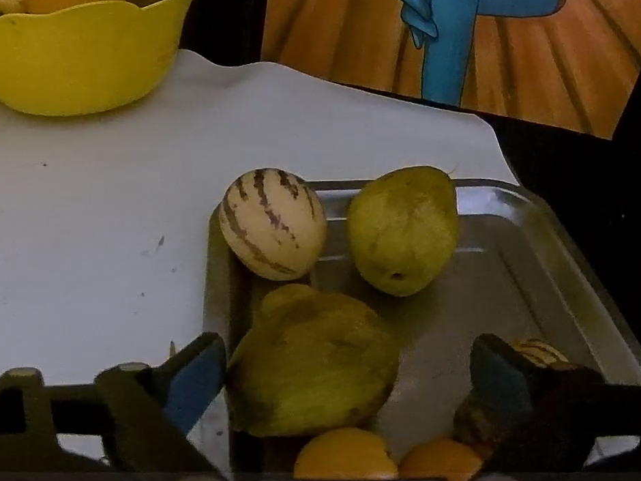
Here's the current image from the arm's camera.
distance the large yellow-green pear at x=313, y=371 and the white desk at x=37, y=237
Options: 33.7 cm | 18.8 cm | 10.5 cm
18.8 cm
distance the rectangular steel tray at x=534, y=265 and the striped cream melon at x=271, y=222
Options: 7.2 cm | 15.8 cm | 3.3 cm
15.8 cm
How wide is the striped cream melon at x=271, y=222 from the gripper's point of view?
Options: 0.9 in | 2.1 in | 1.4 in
2.1 in
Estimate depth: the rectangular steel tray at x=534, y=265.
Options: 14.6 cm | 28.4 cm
28.4 cm
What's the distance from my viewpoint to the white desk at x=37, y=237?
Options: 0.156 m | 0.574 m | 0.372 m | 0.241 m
0.241 m
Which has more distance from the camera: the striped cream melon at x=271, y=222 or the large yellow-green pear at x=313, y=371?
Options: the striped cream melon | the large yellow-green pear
the striped cream melon
